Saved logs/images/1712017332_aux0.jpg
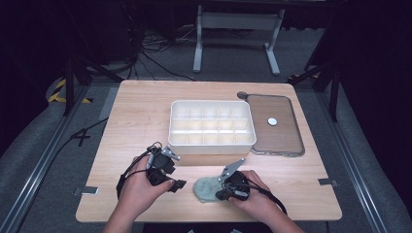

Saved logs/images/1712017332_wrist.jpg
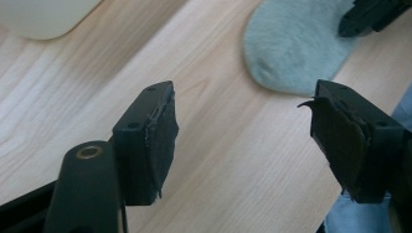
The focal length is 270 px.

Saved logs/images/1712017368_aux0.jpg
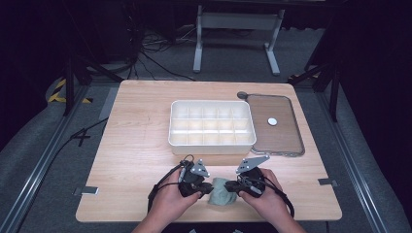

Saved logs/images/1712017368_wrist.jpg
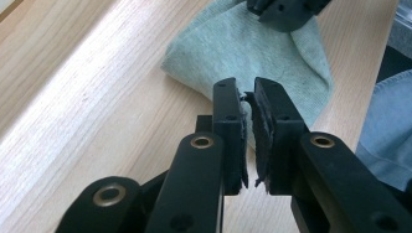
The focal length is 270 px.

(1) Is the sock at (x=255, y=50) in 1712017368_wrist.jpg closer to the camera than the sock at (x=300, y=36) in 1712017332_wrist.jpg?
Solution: Yes
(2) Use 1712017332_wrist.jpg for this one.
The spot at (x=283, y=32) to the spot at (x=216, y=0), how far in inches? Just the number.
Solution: 2.2
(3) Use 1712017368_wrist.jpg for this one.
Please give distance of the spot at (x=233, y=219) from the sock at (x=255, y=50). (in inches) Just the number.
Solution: 3.6
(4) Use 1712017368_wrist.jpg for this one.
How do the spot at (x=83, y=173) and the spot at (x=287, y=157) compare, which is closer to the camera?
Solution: spot at (x=287, y=157)
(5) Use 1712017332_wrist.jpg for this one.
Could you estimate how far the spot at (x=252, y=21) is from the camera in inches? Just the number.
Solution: 7.8
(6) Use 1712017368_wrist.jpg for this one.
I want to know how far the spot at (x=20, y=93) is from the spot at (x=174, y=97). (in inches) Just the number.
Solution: 3.1
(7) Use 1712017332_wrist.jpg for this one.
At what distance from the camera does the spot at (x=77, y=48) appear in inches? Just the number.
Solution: 7.3
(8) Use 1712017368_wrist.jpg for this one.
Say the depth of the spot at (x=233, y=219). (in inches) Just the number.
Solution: 5.6
